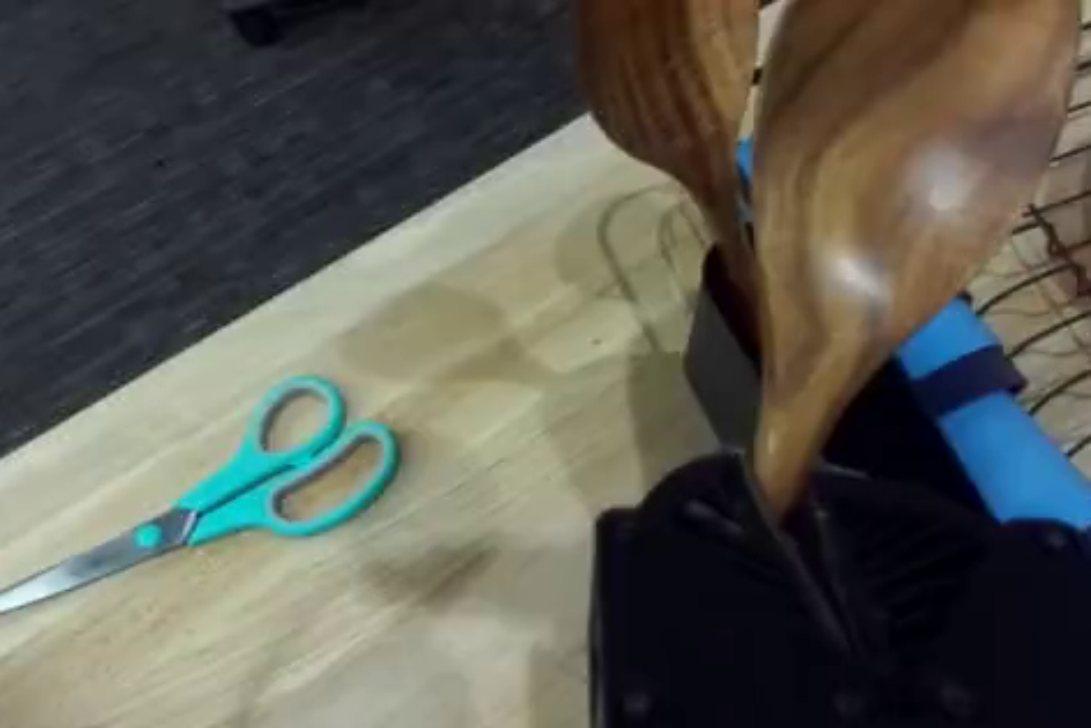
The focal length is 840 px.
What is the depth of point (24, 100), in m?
1.55
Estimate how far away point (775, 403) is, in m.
0.19
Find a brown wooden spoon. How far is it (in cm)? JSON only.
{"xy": [918, 84], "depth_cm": 17.4}
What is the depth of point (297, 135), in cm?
155.6
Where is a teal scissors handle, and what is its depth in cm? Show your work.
Pixel: (234, 498)
Edge pixels: (242, 447), (335, 526)
Size in the image = √((335 − 242)² + (526 − 447)²) = 122 px
Actual size ≈ 6.2 cm
Distance = focal length × actual size / size in the image = 840 × 6.2 / 122 = 42.7 cm
